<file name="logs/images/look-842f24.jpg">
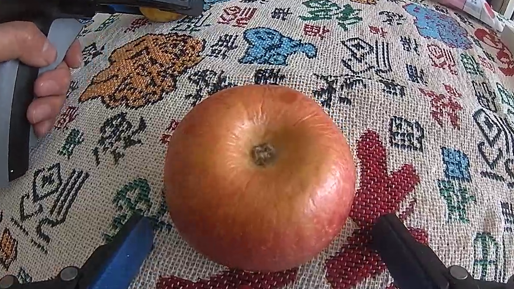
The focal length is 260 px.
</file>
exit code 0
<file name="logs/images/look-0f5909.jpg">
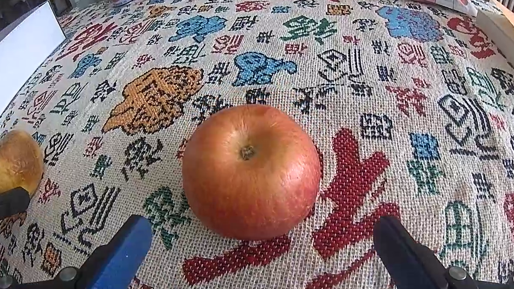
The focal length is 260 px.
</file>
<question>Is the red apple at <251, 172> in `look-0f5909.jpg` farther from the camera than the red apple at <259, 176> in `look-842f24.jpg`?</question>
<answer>Yes</answer>
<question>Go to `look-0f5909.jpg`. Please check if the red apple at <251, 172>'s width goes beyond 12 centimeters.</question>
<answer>No</answer>
